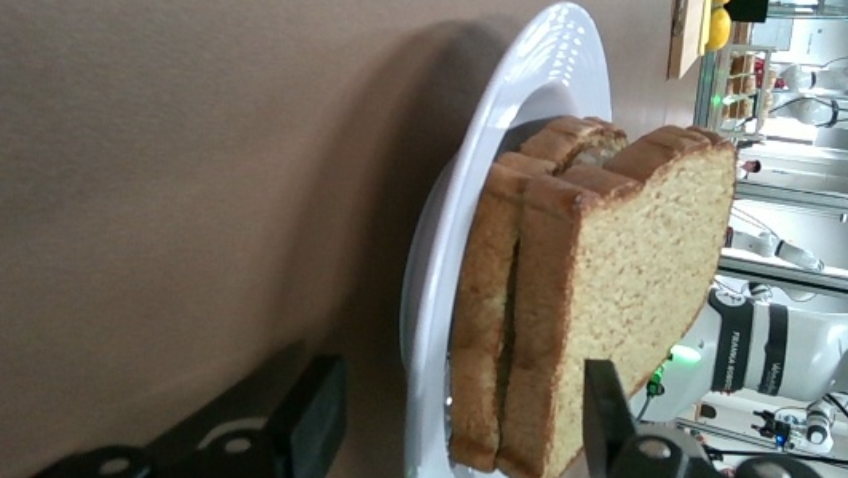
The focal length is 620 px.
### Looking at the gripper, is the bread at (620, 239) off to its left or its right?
right

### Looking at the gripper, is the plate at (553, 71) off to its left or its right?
right

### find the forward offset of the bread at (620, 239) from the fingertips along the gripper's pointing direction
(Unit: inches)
1.5 in

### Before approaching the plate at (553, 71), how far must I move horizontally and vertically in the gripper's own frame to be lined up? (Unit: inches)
right 1.1 in, up 3.7 in

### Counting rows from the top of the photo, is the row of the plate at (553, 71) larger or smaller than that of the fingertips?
smaller

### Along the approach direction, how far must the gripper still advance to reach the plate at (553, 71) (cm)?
7.3 cm

